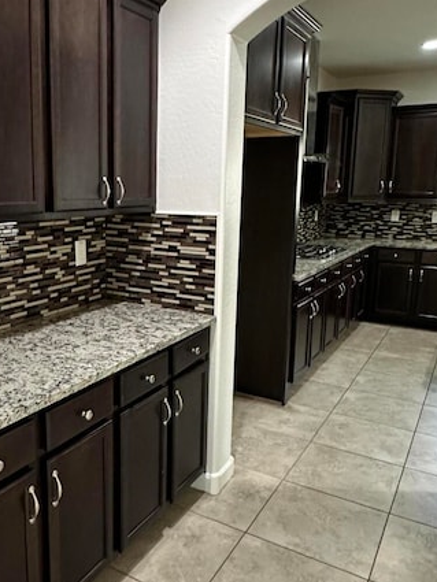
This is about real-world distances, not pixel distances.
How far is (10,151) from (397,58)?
4.93 m

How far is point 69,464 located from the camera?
1.71 meters

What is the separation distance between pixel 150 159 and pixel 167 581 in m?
1.85

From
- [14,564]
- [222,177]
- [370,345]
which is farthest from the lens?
[370,345]

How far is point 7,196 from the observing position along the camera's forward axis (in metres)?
1.72

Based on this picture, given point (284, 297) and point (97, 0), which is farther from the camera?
point (284, 297)

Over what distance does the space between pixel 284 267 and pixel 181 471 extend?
1677mm

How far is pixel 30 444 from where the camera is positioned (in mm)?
1526

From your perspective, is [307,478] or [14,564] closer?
[14,564]

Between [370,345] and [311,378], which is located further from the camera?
[370,345]

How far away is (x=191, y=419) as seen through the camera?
250 cm

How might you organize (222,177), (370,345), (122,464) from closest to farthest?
1. (122,464)
2. (222,177)
3. (370,345)

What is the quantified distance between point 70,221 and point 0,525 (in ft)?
4.79

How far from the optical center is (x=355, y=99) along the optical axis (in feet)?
19.1

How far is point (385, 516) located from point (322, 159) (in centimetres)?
318

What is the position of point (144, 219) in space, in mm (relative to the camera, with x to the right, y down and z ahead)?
(-385, -364, 2637)

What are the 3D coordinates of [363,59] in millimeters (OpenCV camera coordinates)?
(1442, -2372, 5602)

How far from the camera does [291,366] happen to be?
3.96 m

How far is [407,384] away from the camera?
14.9ft

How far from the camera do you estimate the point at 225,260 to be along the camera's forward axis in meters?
2.56

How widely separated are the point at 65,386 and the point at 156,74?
5.24 ft

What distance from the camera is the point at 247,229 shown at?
3741 mm

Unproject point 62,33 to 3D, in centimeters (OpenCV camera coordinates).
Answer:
(-59, -97, 189)
